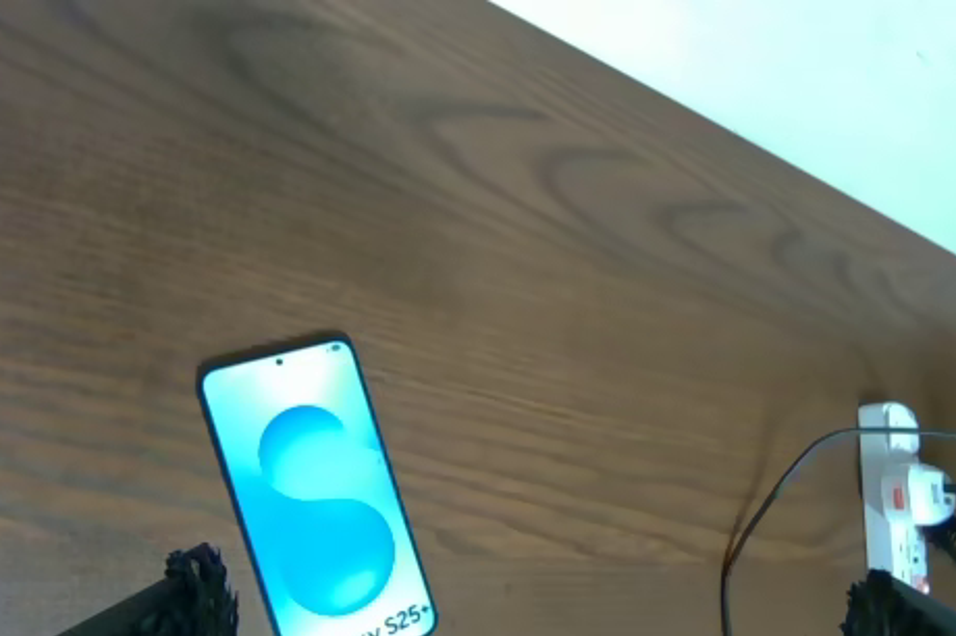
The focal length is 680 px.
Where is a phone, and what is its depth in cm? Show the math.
Pixel: (300, 449)
Endpoints: (243, 533), (396, 485)
Size in pixels = sqrt((396 - 243)^2 + (533 - 485)^2) = 160 px
True size ≈ 7.3 cm
Depth = focal length * true size / size in pixels = 680 * 7.3 / 160 = 31.0 cm
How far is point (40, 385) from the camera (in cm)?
27.3
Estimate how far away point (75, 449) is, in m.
0.276
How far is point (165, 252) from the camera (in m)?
0.307
